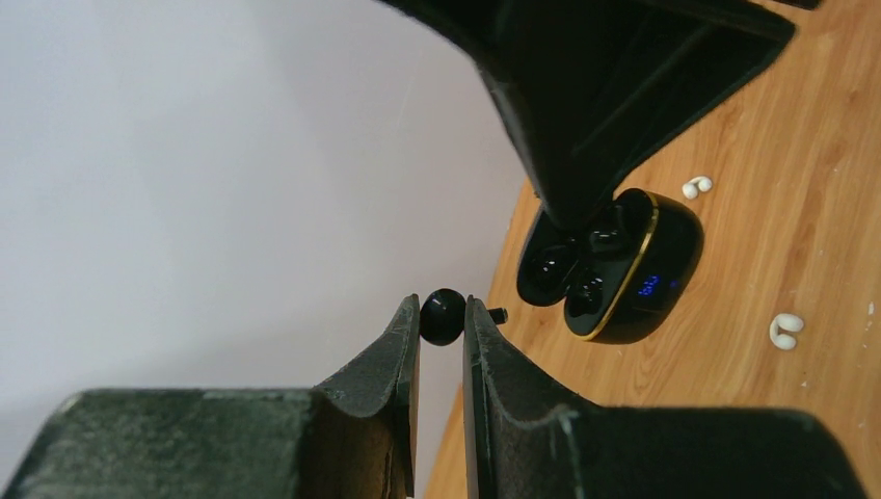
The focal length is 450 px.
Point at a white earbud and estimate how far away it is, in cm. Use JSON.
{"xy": [788, 321], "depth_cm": 34.8}
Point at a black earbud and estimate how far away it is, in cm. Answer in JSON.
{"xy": [442, 314], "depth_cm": 14.1}
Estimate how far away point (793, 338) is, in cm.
34.9
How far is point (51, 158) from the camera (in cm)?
49.8
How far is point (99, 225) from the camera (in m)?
0.524
